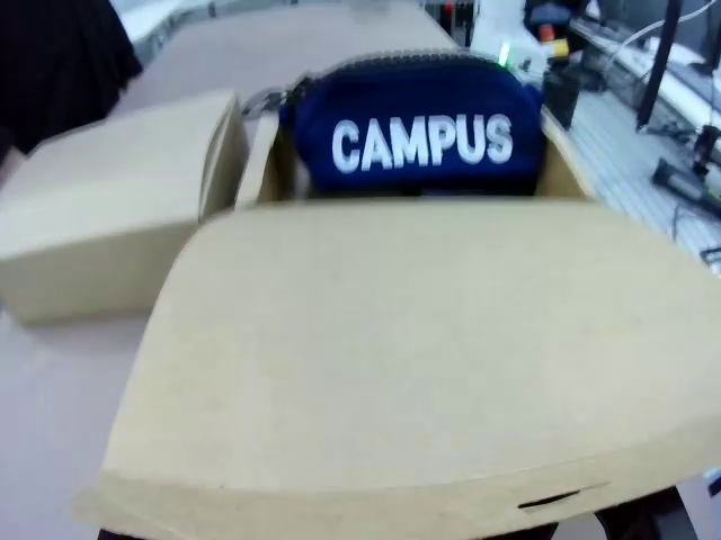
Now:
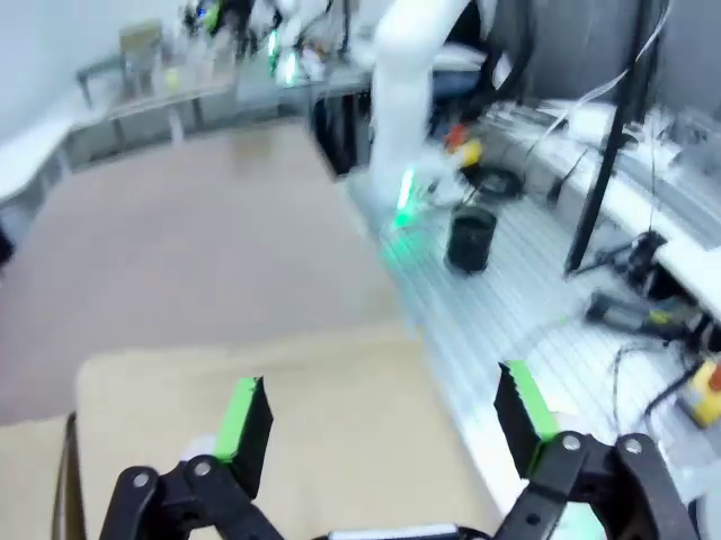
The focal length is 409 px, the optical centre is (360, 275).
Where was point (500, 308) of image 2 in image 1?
[579, 157]
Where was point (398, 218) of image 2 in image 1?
hidden
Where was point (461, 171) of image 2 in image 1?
[551, 60]
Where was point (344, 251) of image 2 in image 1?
hidden
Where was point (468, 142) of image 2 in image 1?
[557, 39]
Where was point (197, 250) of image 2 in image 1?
[331, 61]
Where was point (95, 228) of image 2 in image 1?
[231, 51]
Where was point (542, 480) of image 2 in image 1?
on the gripper
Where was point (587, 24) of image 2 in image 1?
out of view
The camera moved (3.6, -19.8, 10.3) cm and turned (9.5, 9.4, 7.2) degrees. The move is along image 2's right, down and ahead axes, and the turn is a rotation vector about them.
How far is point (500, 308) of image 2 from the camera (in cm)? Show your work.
Same point in image 1: (579, 157)
Lens distortion: too large to triangulate
Estimated depth ~ 63.9 cm
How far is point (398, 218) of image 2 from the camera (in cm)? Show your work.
Same point in image 1: hidden, so can't triangulate
Estimated depth ~ 80.3 cm
